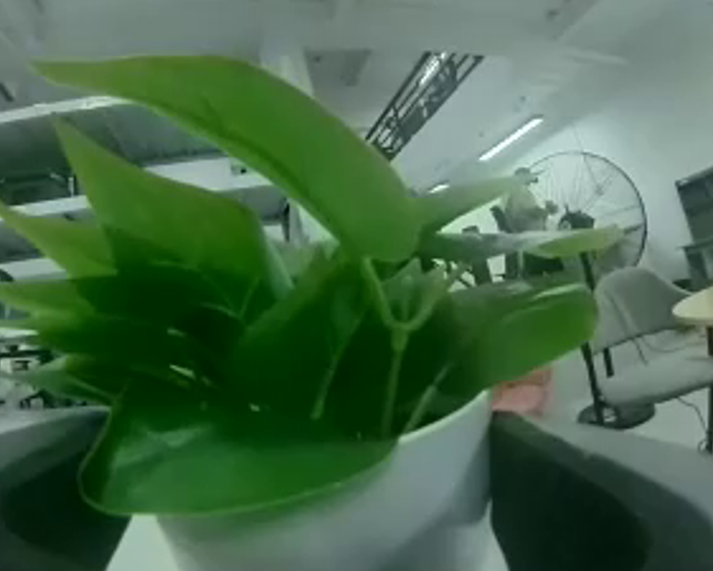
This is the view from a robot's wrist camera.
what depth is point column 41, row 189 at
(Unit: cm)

115.8 centimeters from the camera.

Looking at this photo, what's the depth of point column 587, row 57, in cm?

293.6 centimeters.

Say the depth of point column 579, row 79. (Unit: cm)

359.8 centimeters.

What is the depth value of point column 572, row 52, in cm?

The camera is 285.3 centimeters from point column 572, row 52.

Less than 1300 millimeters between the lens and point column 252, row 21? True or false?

false

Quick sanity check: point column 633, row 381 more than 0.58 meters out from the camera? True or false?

true

